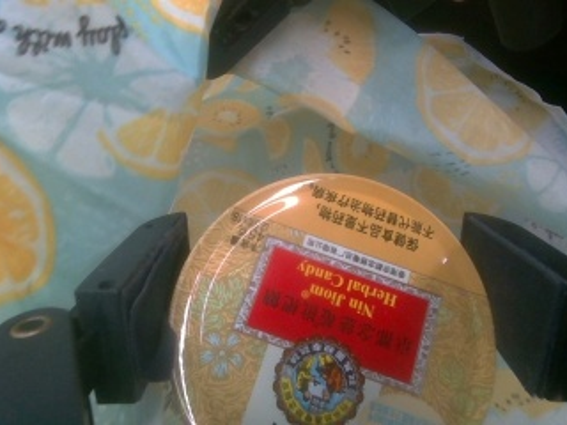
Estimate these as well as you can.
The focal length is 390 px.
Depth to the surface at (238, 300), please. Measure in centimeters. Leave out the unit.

7.4

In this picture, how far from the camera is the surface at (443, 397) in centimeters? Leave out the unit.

7.3

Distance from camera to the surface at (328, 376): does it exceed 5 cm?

yes

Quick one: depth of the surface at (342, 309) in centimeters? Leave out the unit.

7.4

